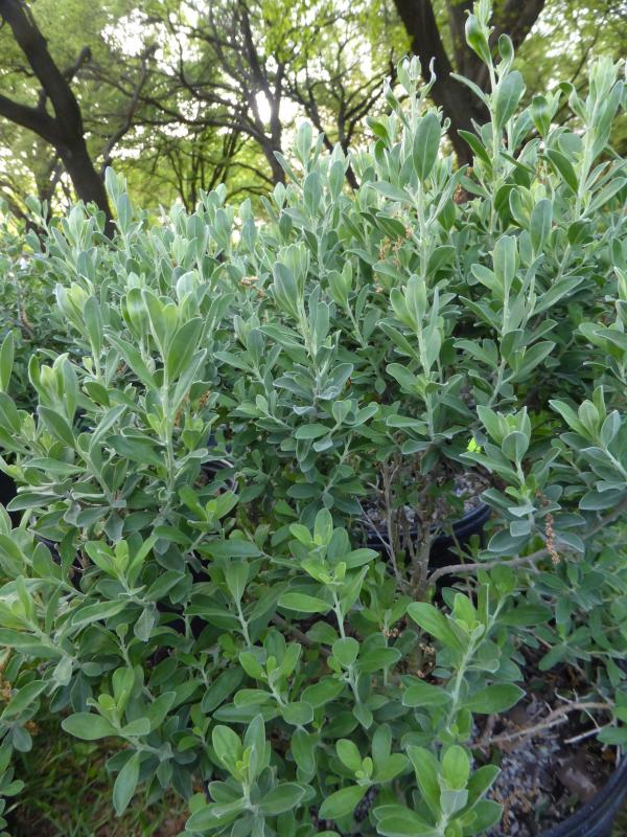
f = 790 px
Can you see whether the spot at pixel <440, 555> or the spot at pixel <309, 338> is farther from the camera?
The spot at pixel <440, 555>
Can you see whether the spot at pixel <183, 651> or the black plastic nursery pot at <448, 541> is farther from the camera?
The black plastic nursery pot at <448, 541>
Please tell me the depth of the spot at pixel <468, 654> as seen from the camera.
85.0 centimetres
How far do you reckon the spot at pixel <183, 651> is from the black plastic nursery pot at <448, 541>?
65.4 centimetres
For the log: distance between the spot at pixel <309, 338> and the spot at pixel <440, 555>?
66.3 centimetres
